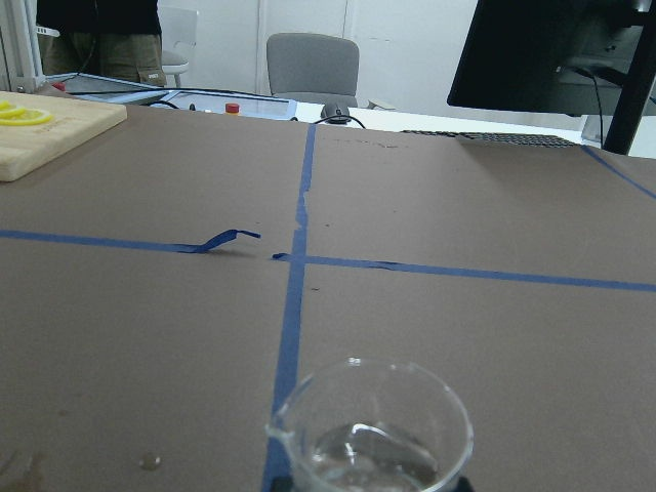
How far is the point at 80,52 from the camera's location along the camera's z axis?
1519 millimetres

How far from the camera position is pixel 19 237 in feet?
1.02

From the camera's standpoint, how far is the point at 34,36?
60.9cm

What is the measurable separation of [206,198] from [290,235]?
0.09m

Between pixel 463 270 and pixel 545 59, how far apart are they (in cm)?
55.7

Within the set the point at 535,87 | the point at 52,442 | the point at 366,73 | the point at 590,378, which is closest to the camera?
the point at 52,442

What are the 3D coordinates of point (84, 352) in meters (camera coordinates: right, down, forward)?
(-0.116, 0.051, 0.224)

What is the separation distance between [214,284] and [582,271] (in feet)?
0.88

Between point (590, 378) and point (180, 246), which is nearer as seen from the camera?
point (590, 378)

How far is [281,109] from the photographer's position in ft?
3.53

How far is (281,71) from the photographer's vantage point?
2.08 meters

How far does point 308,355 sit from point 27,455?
12.2 cm

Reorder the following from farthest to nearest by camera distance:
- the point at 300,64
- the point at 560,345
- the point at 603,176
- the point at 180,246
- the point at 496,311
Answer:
the point at 300,64 > the point at 603,176 > the point at 180,246 > the point at 496,311 > the point at 560,345

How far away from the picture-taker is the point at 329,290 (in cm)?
29.4

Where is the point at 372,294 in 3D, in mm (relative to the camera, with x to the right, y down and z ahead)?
(27, 31, 296)

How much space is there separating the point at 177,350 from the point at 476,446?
5.65 inches

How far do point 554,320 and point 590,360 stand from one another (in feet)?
0.12

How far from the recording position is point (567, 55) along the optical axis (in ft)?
2.44

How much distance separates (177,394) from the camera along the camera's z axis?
0.678 ft

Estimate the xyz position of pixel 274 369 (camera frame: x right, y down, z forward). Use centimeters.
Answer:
(-2.6, 6.0, 22.7)

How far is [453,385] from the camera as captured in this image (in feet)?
0.75

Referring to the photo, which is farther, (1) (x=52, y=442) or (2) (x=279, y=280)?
(2) (x=279, y=280)
